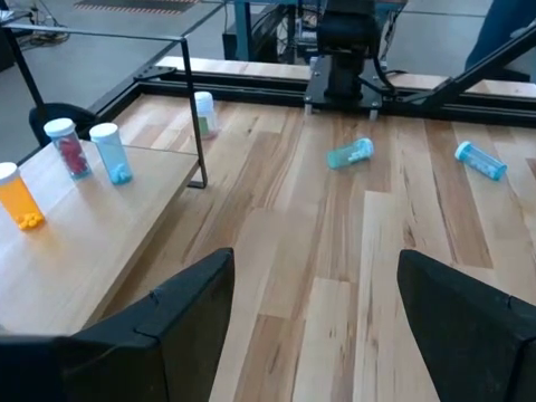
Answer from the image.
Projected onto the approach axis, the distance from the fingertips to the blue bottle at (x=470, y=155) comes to 38.0 centimeters.
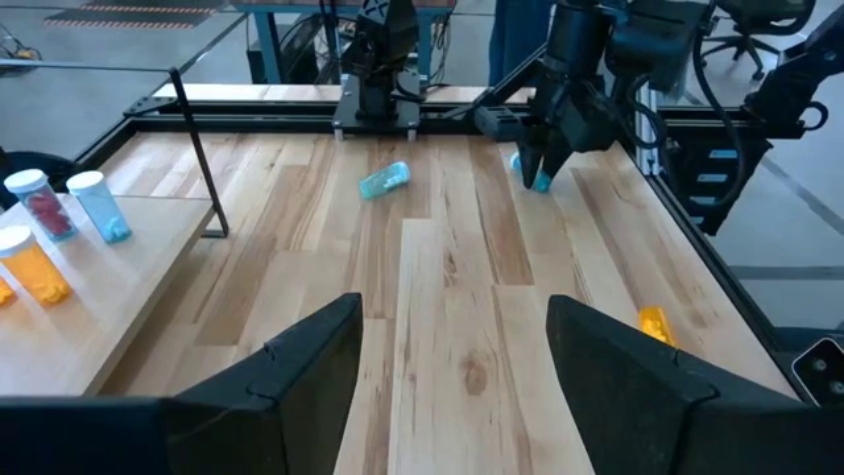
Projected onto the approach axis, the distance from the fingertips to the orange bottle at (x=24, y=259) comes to 17.9 centimeters.
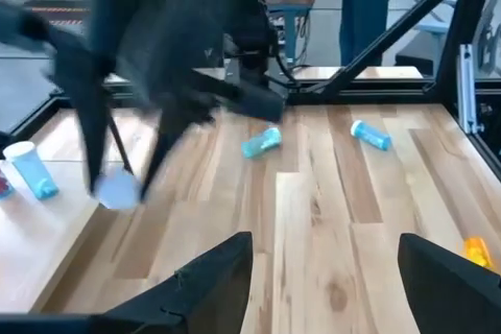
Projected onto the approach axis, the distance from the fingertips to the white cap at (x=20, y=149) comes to 24.0 centimeters.
